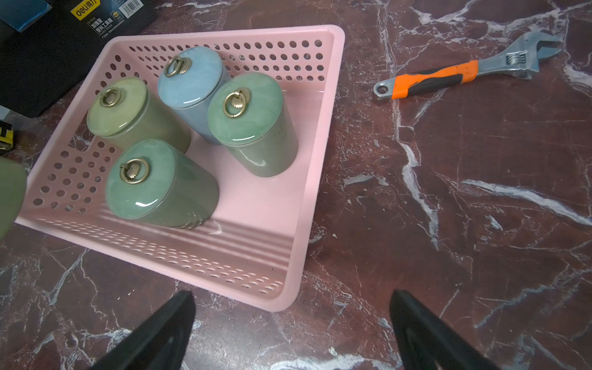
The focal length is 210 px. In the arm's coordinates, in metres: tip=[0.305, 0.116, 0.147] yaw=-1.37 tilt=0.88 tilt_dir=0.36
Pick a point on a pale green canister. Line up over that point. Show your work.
Pale green canister: at (161, 190)
Where the gripper would land: (316, 287)
Gap right in the image ~ -0.133 m
Gap up in the image ~ 0.077 m
Image right, in the arm's axes = (cos(yaw), sin(yaw)) = (cos(-1.37), sin(-1.37)) = (0.199, -0.980)
Image up, in the arm's axes = (-sin(yaw), cos(yaw)) = (0.980, 0.199)
Move = gap right * image right + gap up * image up = -0.133 * (0.199, -0.980) + 0.077 * (0.980, 0.199) = (0.049, 0.146) m
Target = tip + move = (0.305, 0.116) + (0.049, 0.146) = (0.354, 0.262) m
Distance to move = sqrt(0.049**2 + 0.146**2) = 0.154 m
Lined up before moving (within 0.02 m)? 0.154 >= 0.02, so no
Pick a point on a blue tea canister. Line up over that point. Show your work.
Blue tea canister: at (194, 75)
Where the gripper would land: (316, 287)
Gap right in the image ~ -0.114 m
Gap up in the image ~ 0.194 m
Image right, in the arm's axes = (cos(yaw), sin(yaw)) = (cos(-1.37), sin(-1.37)) = (0.199, -0.980)
Image up, in the arm's axes = (-sin(yaw), cos(yaw)) = (0.980, 0.199)
Move = gap right * image right + gap up * image up = -0.114 * (0.199, -0.980) + 0.194 * (0.980, 0.199) = (0.167, 0.150) m
Target = tip + move = (0.305, 0.116) + (0.167, 0.150) = (0.472, 0.266) m
Distance to move = sqrt(0.167**2 + 0.150**2) = 0.224 m
Lined up before moving (within 0.02 m)? 0.224 >= 0.02, so no
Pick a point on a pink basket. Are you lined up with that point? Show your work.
Pink basket: at (241, 256)
Where the gripper would land: (316, 287)
Gap right in the image ~ -0.087 m
Gap up in the image ~ 0.030 m
Image right, in the arm's axes = (cos(yaw), sin(yaw)) = (cos(-1.37), sin(-1.37)) = (0.199, -0.980)
Image up, in the arm's axes = (-sin(yaw), cos(yaw)) = (0.980, 0.199)
Move = gap right * image right + gap up * image up = -0.087 * (0.199, -0.980) + 0.030 * (0.980, 0.199) = (0.012, 0.091) m
Target = tip + move = (0.305, 0.116) + (0.012, 0.091) = (0.317, 0.207) m
Distance to move = sqrt(0.012**2 + 0.091**2) = 0.092 m
Lined up (within 0.02 m)? 0.092 >= 0.02, so no
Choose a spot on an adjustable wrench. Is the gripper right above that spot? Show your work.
Adjustable wrench: at (515, 62)
Where the gripper would land: (316, 287)
Gap right in the image ~ 0.240 m
Gap up in the image ~ 0.224 m
Image right, in the arm's axes = (cos(yaw), sin(yaw)) = (cos(-1.37), sin(-1.37)) = (0.199, -0.980)
Image up, in the arm's axes = (-sin(yaw), cos(yaw)) = (0.980, 0.199)
Move = gap right * image right + gap up * image up = 0.240 * (0.199, -0.980) + 0.224 * (0.980, 0.199) = (0.267, -0.191) m
Target = tip + move = (0.305, 0.116) + (0.267, -0.191) = (0.572, -0.075) m
Distance to move = sqrt(0.267**2 + (-0.191)**2) = 0.328 m
Lined up (within 0.02 m)? 0.328 >= 0.02, so no
